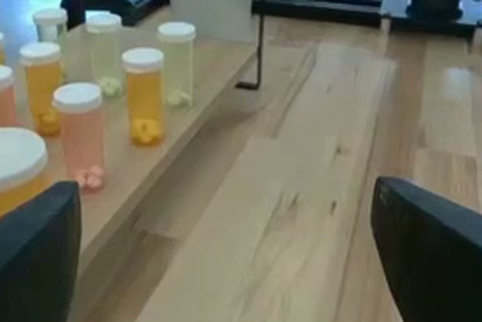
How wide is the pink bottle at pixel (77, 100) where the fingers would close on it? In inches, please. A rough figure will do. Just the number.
1
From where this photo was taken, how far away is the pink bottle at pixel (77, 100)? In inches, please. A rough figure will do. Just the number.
12
